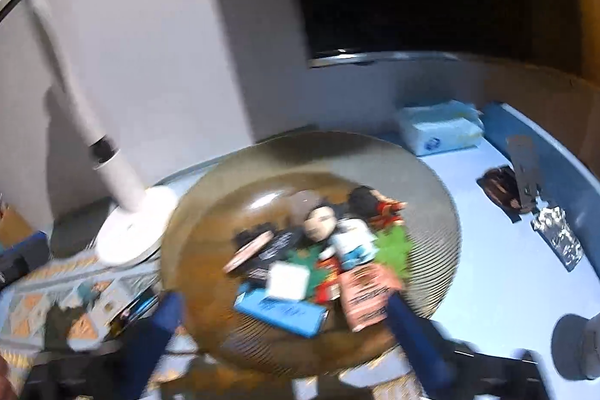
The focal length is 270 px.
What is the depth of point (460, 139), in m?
0.331
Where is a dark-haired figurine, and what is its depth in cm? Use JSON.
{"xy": [323, 222], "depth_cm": 24.1}
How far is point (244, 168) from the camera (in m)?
0.316
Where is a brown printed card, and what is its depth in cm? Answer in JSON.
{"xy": [364, 295], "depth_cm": 19.2}
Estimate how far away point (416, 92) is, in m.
0.364
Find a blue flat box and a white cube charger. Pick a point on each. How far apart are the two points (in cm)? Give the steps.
Blue flat box: pixel (278, 312), depth ≈ 21.1 cm
White cube charger: pixel (289, 280), depth ≈ 20.8 cm
Difference across the image ≈ 2.9 cm
Depth difference = 21.1 - 20.8 = 0.3 cm
Straight-line distance = sqrt(difference across the image^2 + depth difference^2) = sqrt(2.9^2 + 0.3^2) = 2.9 cm
